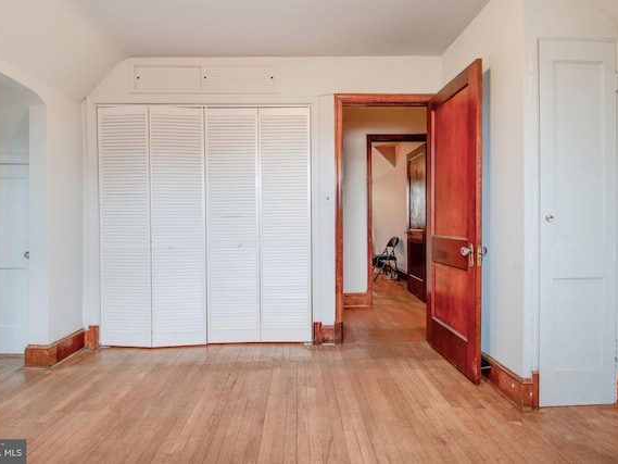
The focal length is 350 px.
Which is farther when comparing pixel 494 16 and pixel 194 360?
pixel 194 360

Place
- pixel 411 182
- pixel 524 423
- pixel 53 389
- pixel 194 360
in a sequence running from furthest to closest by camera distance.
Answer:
pixel 411 182, pixel 194 360, pixel 53 389, pixel 524 423

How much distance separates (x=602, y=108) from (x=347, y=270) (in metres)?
3.02

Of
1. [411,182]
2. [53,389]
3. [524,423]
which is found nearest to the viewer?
[524,423]

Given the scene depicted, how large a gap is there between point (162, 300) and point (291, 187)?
1.50 metres

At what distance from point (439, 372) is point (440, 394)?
0.36 m

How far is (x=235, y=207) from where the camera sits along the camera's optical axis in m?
3.04

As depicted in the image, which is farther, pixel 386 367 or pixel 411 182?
pixel 411 182

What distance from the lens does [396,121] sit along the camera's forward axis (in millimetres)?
4553

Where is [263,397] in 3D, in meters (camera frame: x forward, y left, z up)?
(2.16, 0.29, -1.04)

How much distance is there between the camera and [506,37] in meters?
2.16

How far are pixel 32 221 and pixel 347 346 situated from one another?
2.73m

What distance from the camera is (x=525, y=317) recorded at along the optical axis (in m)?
2.05

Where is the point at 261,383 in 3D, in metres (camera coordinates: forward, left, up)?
(2.36, 0.33, -1.03)

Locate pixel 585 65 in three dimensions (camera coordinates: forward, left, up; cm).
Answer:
(205, -160, 96)

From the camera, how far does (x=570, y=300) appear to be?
207 cm

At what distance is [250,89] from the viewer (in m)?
3.01

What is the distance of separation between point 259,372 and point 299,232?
1197 mm

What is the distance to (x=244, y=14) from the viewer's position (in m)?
2.39

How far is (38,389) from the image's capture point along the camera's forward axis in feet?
7.34

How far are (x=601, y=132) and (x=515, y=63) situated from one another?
631 millimetres

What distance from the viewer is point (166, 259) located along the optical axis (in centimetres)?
298
